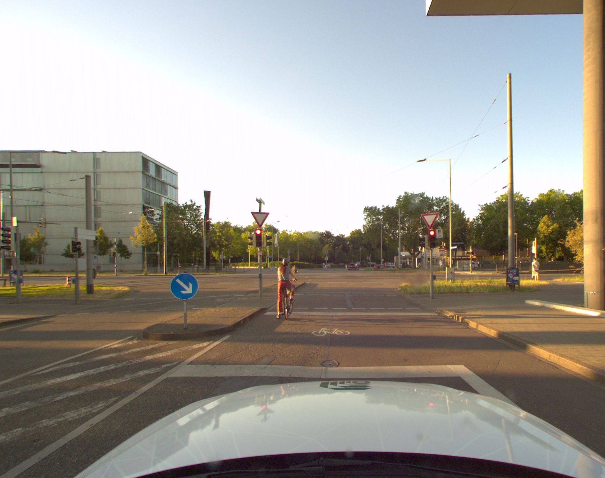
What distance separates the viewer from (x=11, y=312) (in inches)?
516

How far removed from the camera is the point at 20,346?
717 centimetres

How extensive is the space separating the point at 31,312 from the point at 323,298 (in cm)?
1137

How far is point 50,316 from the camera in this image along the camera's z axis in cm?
1204

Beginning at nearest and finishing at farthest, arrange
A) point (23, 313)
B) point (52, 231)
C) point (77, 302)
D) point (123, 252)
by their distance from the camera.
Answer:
point (23, 313), point (77, 302), point (123, 252), point (52, 231)

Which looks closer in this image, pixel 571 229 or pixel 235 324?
pixel 235 324

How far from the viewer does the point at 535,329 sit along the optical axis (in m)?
5.99

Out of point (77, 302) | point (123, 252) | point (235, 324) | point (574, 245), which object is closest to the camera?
point (235, 324)

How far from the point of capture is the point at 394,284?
72.3ft

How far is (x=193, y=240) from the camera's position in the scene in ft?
252

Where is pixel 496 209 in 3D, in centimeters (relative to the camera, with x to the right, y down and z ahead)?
(4235, -643, 6296)

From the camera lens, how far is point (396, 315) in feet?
30.0

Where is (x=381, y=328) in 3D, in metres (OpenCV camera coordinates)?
(1.96, 2.18, 7.28)

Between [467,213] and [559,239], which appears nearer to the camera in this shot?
[559,239]

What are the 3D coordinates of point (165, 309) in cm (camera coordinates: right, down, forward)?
(-506, 265, 1221)

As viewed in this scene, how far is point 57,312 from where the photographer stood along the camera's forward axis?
13112 millimetres

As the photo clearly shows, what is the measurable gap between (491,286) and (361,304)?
34.3 feet

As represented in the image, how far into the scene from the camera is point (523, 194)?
2571 inches

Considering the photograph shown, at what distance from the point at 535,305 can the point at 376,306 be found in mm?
5506

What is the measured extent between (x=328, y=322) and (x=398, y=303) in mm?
5274

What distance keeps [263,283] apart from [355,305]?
13.4 metres

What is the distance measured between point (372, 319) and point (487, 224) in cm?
6747

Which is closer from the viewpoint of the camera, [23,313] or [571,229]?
[571,229]
